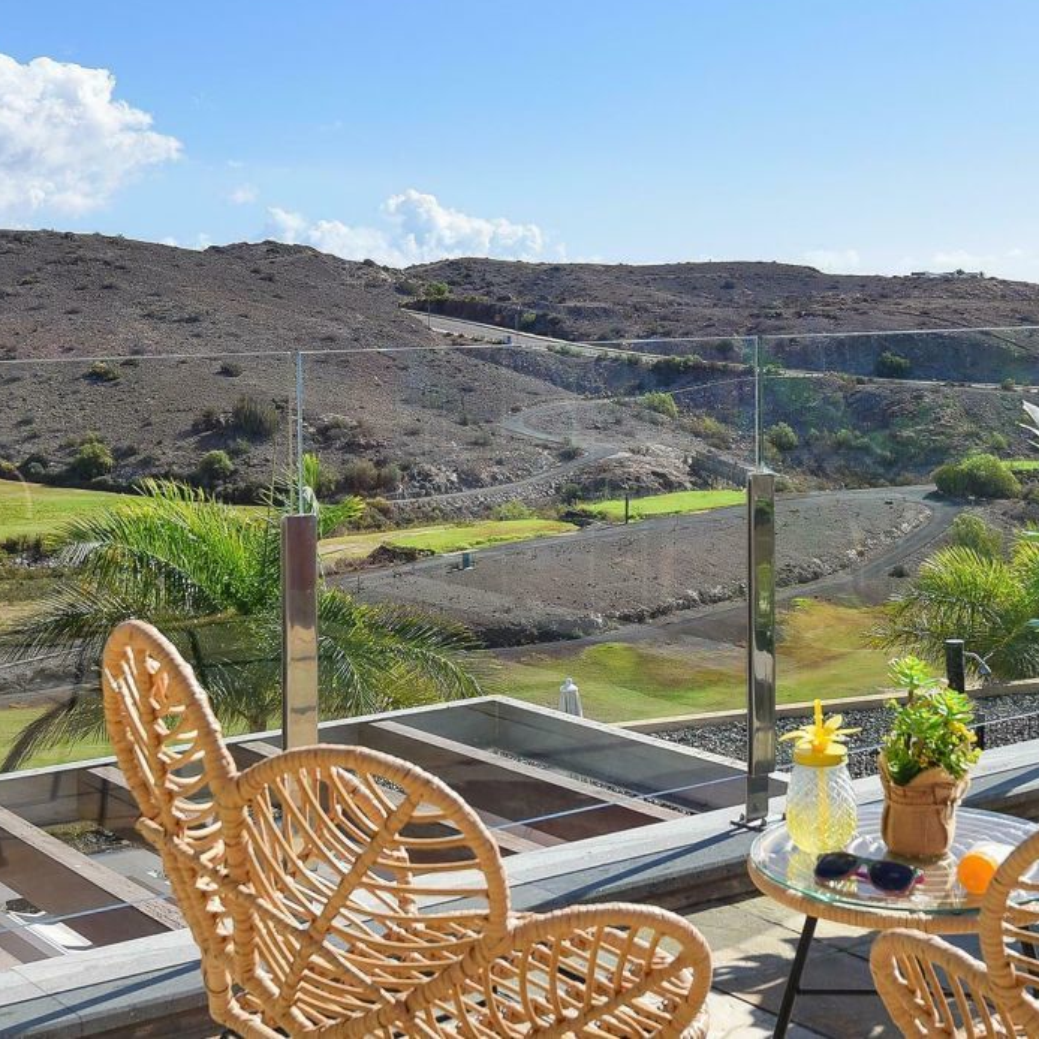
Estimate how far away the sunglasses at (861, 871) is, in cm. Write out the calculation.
Endpoints: (815, 863), (918, 882)
Real size ≈ 17.6 cm
Size in the image = √((918 − 815)² + (882 − 863)²) = 105 px
Focal length ≈ 1510 px
Depth = focal length × real size / size in the image = 1510 × 17.6 / 105 = 253.1 cm
